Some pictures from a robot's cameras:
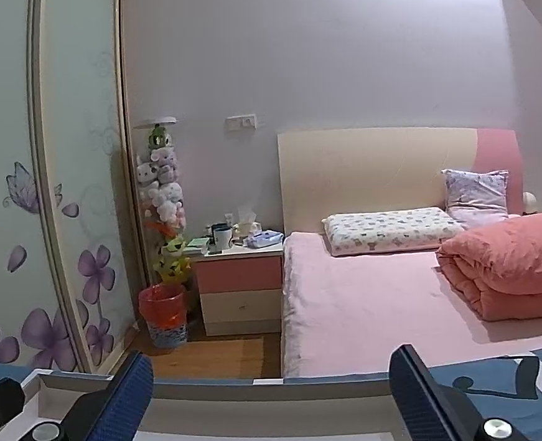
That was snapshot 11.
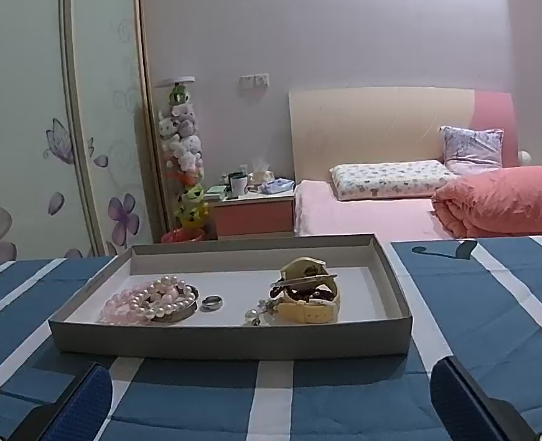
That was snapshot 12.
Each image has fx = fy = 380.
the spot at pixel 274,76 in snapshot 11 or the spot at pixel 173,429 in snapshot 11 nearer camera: The spot at pixel 173,429 in snapshot 11
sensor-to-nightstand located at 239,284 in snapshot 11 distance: 1.92 meters
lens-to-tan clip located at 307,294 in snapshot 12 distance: 0.37 meters
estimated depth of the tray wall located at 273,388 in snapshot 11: 0.28 meters
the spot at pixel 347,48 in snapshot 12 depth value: 2.18 meters
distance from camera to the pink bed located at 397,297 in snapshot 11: 1.23 meters
